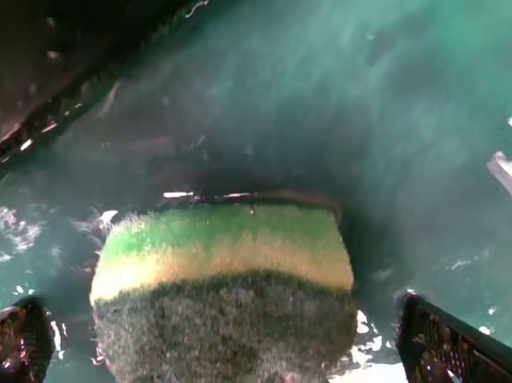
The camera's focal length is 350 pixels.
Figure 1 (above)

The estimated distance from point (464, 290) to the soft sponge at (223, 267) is 7.0 cm.
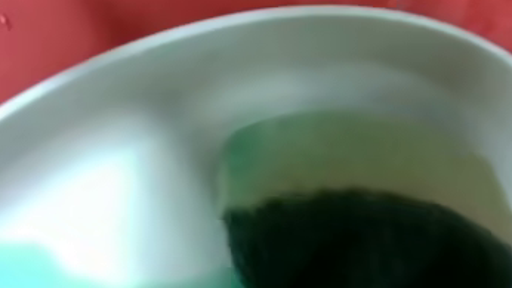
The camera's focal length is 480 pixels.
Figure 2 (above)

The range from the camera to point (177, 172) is 9.0 cm.
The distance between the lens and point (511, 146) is 10.8 cm.
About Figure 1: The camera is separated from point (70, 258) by 8.5 cm.
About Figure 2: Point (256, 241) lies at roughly 8.8 cm from the camera.
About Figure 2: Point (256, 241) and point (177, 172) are 1.9 cm apart.
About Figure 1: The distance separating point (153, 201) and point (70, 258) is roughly 2.8 cm.
